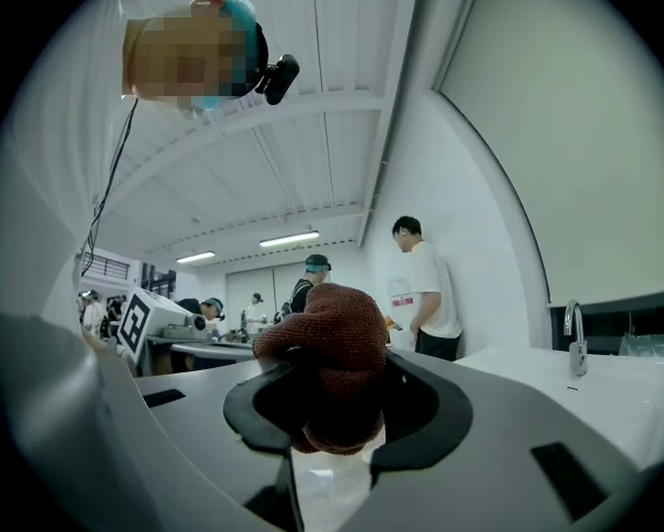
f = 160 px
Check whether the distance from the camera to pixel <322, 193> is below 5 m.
Yes.

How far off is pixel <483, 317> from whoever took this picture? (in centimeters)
65.2 cm.

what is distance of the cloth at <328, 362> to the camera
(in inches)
3.3 in.

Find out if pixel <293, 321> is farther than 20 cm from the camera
No.

